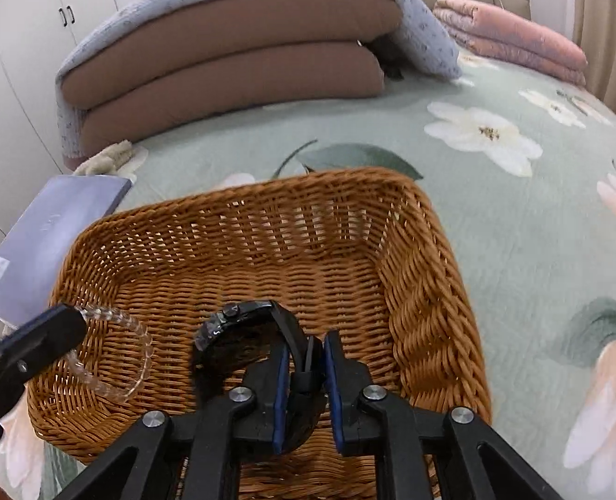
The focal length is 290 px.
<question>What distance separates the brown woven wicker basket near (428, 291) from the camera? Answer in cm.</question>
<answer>around 14.0 cm</answer>
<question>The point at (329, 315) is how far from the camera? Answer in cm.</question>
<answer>around 18.5 cm</answer>
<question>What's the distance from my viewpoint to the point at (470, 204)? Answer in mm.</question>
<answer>around 248 mm</answer>
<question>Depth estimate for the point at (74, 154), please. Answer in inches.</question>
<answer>around 18.2 in</answer>
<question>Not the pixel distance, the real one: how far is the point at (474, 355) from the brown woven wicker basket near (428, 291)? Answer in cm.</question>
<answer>around 4.4 cm</answer>
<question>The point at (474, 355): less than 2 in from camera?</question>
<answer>no</answer>
